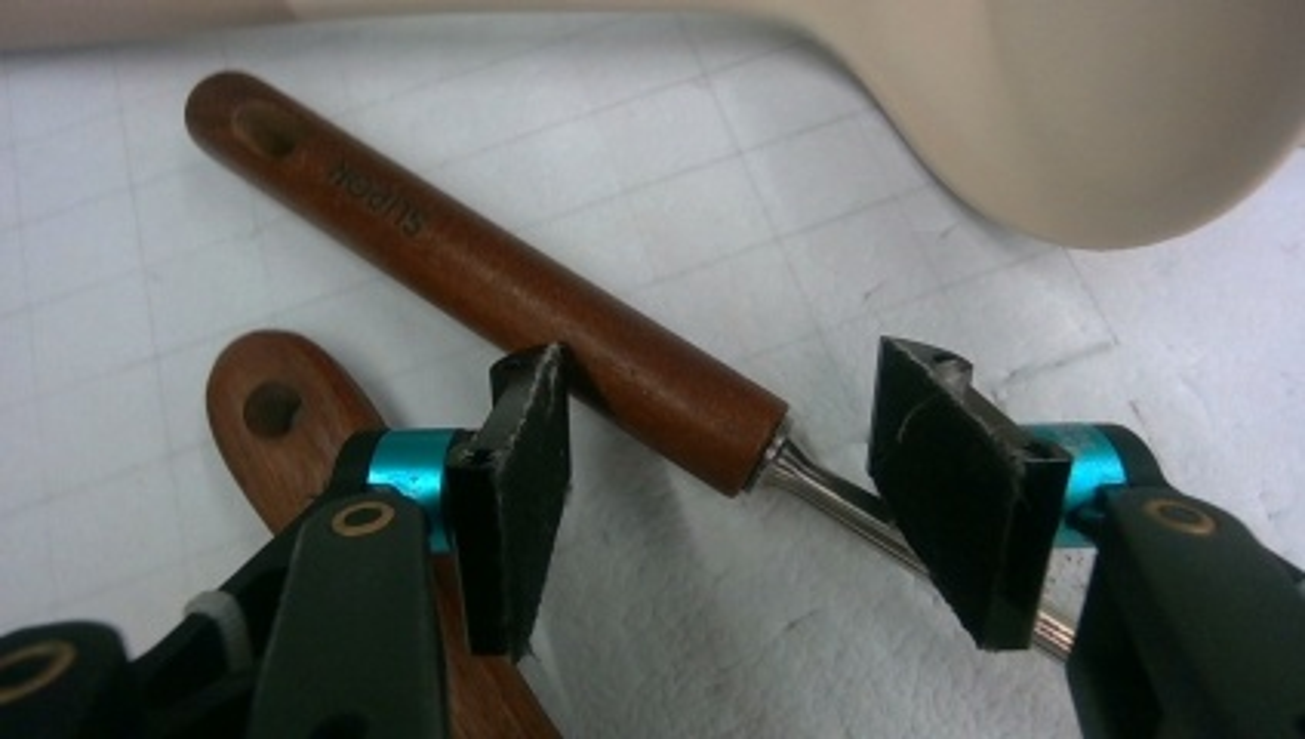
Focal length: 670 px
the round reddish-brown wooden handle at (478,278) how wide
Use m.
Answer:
Looks like 0.017 metres.
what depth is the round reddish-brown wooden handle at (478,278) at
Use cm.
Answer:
About 11.3 centimetres.
